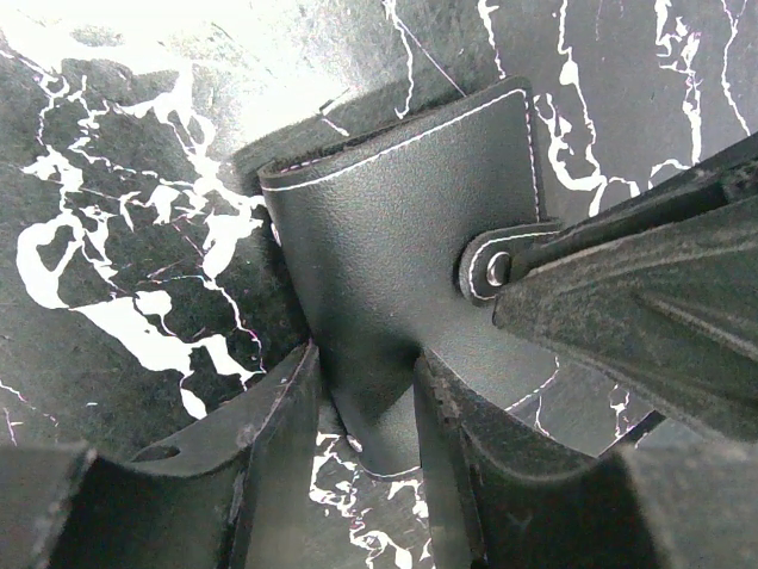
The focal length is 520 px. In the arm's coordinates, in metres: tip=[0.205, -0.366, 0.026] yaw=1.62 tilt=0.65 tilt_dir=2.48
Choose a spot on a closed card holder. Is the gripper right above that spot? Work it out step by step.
Closed card holder: pixel (389, 239)
Spot straight below the gripper: (364, 352)
Error right in the image: about 0.004 m
Error up in the image: about 0.036 m
Image right, in the arm's axes = (cos(yaw), sin(yaw)) = (cos(1.62), sin(1.62)) = (-0.049, 0.999)
Image up, in the arm's axes = (-sin(yaw), cos(yaw)) = (-0.999, -0.049)
Move = error right * image right + error up * image up = 0.004 * (-0.049, 0.999) + 0.036 * (-0.999, -0.049) = (-0.036, 0.002) m
Target = tip + move = (0.205, -0.366) + (-0.036, 0.002) = (0.169, -0.364) m
Distance to move = sqrt((-0.036)^2 + 0.002^2) = 0.036 m
Lined up (within 0.02 m)? 0.036 >= 0.02, so no
